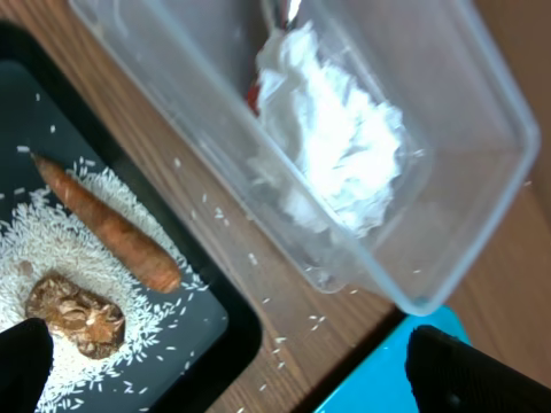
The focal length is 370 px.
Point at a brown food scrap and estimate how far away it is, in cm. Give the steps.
Location: (83, 317)
Endpoints: (35, 286), (121, 344)
Span in pixels = √((121 − 35)² + (344 − 286)²) = 104 px
Physical span ≈ 6.7 cm
Distance from the camera = focal length × physical span ÷ span in pixels = 370 × 6.7 ÷ 104 = 23.8 cm
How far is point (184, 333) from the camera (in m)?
0.28
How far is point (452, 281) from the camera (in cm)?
24.8
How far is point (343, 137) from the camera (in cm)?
31.0
